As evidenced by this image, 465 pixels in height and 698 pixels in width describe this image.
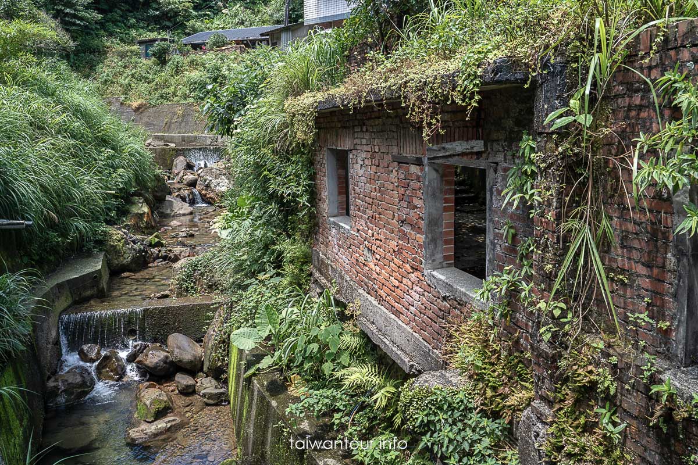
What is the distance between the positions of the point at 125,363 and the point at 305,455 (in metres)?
4.97

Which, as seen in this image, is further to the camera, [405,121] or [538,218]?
[405,121]

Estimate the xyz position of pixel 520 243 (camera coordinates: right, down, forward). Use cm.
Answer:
(106, 7, 331)

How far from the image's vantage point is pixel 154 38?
111 feet

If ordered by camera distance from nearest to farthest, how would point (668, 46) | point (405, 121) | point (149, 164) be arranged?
1. point (668, 46)
2. point (405, 121)
3. point (149, 164)

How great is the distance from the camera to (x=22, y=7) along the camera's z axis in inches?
802

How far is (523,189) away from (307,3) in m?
18.5

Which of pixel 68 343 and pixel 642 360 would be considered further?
pixel 68 343

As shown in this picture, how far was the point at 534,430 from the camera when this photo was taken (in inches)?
122

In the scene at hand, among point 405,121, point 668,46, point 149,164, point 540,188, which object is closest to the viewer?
point 668,46

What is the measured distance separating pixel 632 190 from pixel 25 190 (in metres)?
8.95

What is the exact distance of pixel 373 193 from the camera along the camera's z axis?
5.45 meters

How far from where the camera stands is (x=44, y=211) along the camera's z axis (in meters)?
9.15

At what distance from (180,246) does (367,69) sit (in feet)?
29.8

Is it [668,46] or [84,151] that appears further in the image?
[84,151]

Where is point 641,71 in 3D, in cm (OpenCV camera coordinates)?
(135, -74, 248)

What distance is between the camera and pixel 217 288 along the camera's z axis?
9.55m

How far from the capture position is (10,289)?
22.1 feet

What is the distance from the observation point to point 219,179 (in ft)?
61.3

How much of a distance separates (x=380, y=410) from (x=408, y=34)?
3808mm

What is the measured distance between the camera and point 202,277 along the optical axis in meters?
9.81

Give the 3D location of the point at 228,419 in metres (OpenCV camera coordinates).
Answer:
(-1.62, 2.52, 7.19)

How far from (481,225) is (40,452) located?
6.63 m
